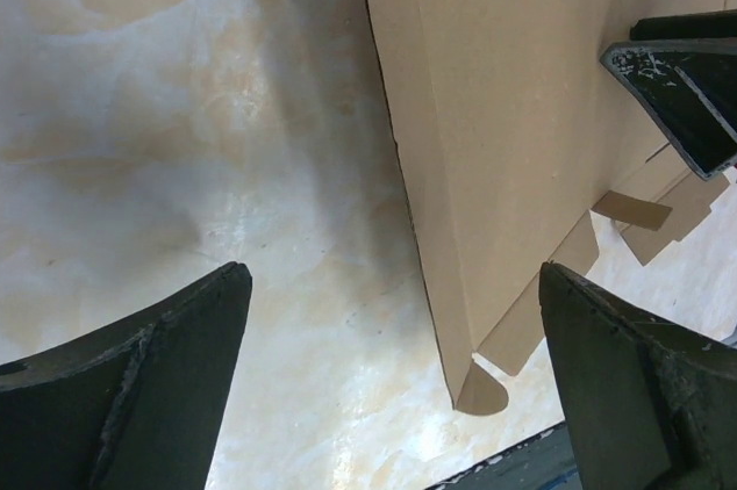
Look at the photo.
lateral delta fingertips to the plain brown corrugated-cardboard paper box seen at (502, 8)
1.7 in right
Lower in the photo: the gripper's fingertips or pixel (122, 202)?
the gripper's fingertips
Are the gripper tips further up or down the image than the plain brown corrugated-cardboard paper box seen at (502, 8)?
down
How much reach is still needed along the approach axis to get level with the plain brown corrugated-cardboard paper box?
roughly 4.4 in
